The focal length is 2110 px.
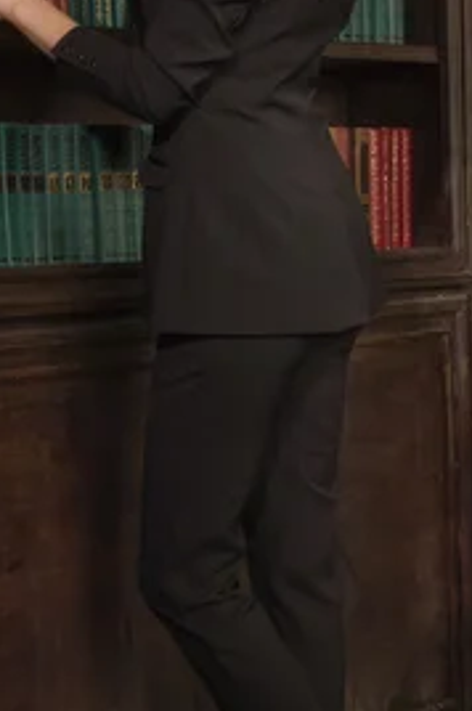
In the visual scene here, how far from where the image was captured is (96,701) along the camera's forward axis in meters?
3.06

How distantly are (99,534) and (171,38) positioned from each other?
0.86 meters

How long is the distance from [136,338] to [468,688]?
104 centimetres

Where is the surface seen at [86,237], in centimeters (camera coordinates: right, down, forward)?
(-22, -17, 312)

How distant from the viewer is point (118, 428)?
3101mm

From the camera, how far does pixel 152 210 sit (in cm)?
263

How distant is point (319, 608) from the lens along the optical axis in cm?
277

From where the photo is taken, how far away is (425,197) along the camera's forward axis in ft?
12.4

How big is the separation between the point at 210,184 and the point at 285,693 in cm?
63

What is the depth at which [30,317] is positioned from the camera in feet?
9.72

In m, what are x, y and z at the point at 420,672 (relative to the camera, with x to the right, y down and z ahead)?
(0.32, 0.55, 3.66)

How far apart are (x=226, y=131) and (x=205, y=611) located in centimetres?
59

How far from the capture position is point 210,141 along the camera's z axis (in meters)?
2.58

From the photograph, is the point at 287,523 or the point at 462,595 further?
the point at 462,595

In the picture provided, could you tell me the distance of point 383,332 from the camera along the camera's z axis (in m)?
3.55

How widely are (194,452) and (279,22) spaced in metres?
0.54

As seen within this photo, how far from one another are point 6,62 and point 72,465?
698 mm

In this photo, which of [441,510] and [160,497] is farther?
[441,510]

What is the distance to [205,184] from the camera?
2573 millimetres

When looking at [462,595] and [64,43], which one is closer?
[64,43]

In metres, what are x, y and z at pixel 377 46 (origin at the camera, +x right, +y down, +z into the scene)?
(0.24, -0.52, 3.55)
